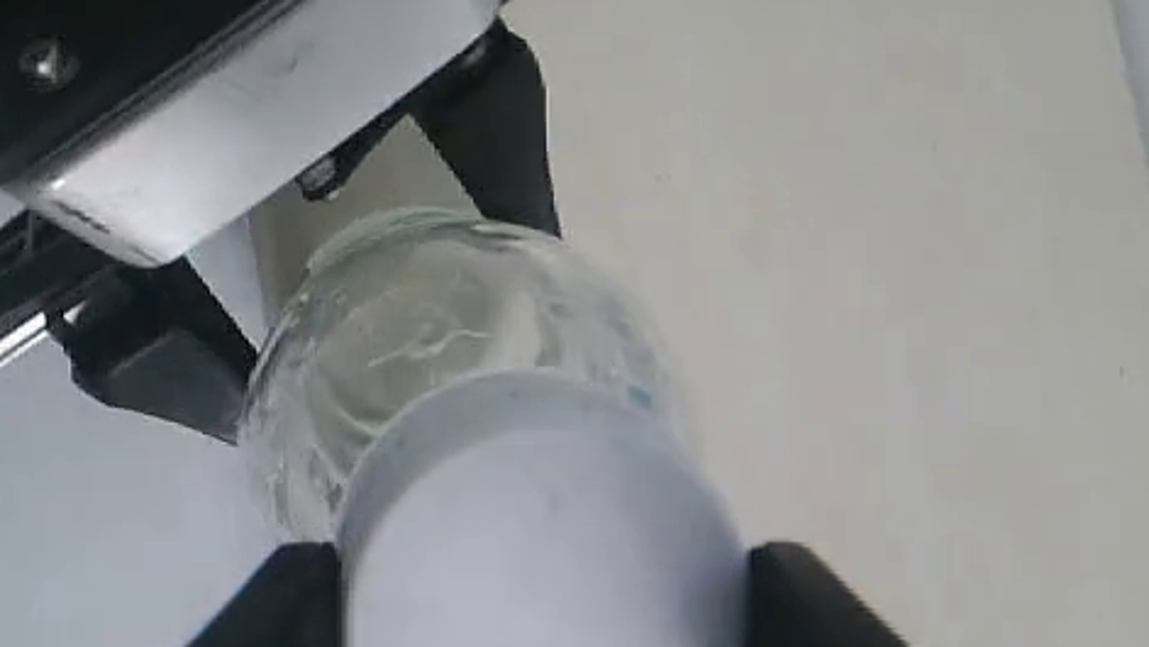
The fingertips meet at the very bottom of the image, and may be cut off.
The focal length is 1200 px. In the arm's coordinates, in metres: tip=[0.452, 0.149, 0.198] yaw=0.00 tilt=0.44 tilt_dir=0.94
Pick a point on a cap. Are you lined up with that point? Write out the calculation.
Cap: at (535, 594)
Spot straight below the gripper: (305, 419)
Error right in the picture ≈ -0.006 m, after correcting for the viewing angle (in raw pixels, the point is right of the landing spot)
Error up in the picture ≈ 0.009 m, after correcting for the viewing angle (in raw pixels, the point is below the landing spot)
Picture right, in the arm's axes = (cos(yaw), sin(yaw)) = (cos(0.00), sin(0.00)) = (1.000, 0.000)
Picture up, in the arm's axes = (-sin(yaw), cos(yaw)) = (0.000, 1.000)
Move = error right × picture right + error up × picture up = -0.006 × (1.000, 0.000) + 0.009 × (0.000, 1.000) = (-0.006, 0.009) m
Goal = tip + move = (0.452, 0.149) + (-0.006, 0.009) = (0.446, 0.158) m
Distance to move = √((-0.006)² + 0.009²) = 0.011 m
Lined up (within 0.02 m)? 0.011 < 0.02, so yes
